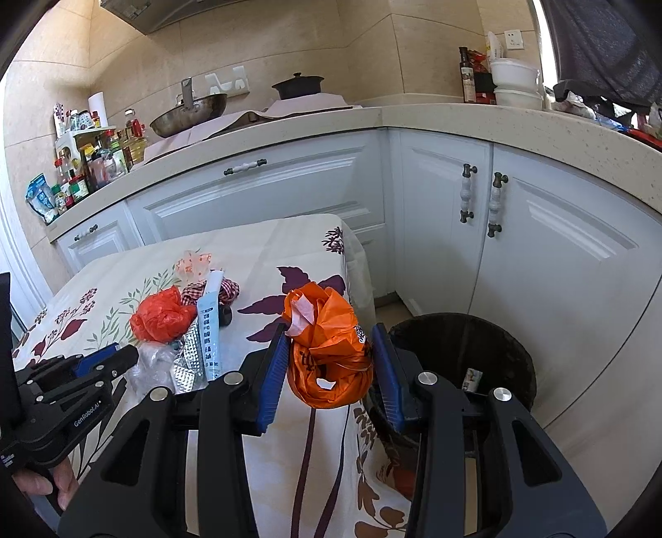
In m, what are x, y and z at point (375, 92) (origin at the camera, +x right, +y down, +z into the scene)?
(0.177, -0.713, 0.855)

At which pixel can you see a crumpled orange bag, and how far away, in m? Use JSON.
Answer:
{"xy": [326, 351], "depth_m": 0.106}

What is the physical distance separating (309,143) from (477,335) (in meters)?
0.623

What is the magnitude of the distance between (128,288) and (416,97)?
94.9cm

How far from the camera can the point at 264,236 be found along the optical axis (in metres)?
0.405

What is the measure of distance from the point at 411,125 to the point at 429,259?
1.202 ft

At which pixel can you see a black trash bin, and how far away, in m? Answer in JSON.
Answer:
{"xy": [496, 344], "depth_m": 0.380}

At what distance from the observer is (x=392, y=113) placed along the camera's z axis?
0.578m

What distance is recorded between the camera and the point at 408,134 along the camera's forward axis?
58.6cm

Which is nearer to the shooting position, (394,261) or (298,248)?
(298,248)

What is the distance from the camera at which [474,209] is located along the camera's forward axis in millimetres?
441

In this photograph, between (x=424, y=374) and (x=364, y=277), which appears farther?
(x=364, y=277)

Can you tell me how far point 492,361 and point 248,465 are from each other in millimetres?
443

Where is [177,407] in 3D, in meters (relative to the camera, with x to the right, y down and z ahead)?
(-0.052, 0.047, 0.065)

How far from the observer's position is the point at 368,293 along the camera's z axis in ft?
1.849

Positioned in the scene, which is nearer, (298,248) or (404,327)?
(298,248)

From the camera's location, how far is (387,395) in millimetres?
82

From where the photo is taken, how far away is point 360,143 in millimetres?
684

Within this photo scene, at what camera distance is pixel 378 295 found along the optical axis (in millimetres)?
1023
